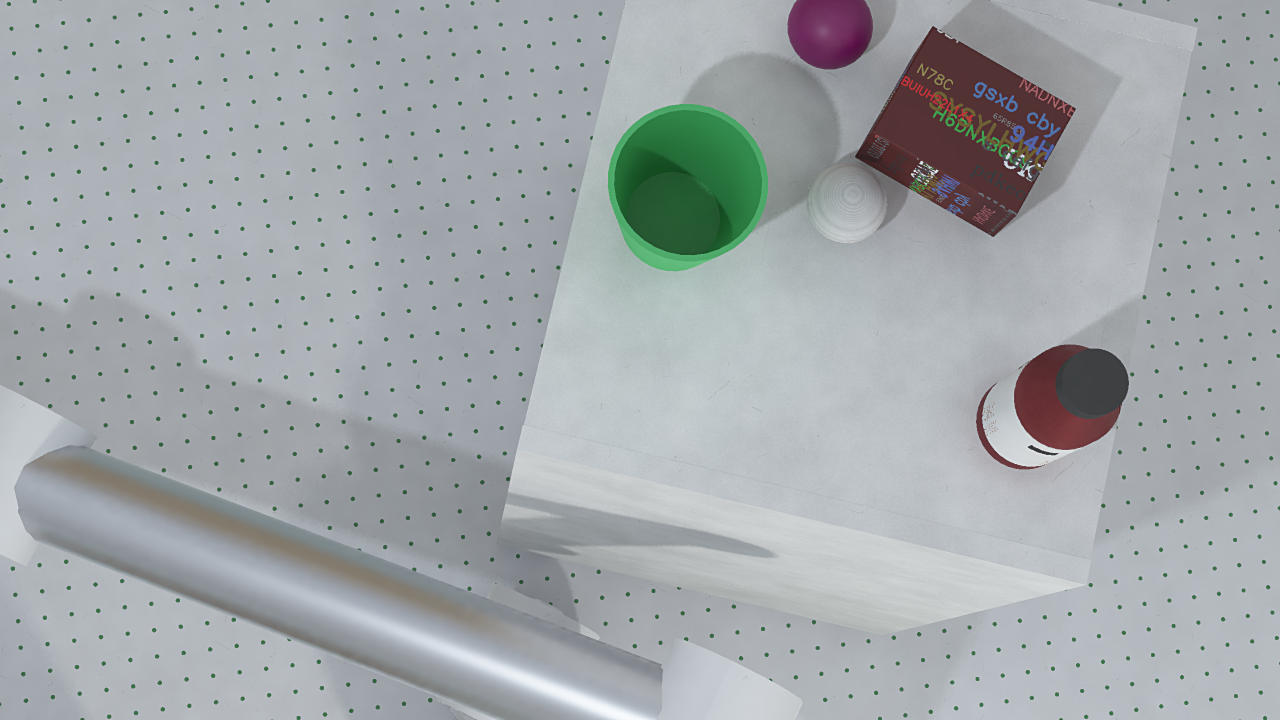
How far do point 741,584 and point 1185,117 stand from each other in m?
0.532

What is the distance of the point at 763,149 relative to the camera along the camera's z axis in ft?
4.126

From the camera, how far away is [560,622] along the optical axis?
1.667 metres

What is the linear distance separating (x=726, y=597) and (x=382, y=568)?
436 mm

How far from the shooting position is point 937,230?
1258 mm

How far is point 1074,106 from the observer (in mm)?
1273

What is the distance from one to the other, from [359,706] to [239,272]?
32.9cm

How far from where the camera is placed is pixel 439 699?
168.0cm

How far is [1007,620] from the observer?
1.834m

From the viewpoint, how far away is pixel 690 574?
66.64 inches

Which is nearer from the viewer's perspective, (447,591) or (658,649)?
(447,591)

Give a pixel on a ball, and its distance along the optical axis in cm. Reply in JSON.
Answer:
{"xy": [846, 202], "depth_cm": 121.6}

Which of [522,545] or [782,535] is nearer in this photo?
[782,535]

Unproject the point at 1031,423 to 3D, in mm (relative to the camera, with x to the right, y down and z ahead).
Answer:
(179, 29, 1144)

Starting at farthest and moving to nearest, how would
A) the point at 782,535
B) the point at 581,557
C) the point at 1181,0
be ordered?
the point at 1181,0 → the point at 581,557 → the point at 782,535

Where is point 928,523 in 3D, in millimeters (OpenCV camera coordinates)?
(143, 81, 1235)

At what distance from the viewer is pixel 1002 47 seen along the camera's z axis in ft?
4.183

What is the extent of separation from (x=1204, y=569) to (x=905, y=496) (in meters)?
0.683
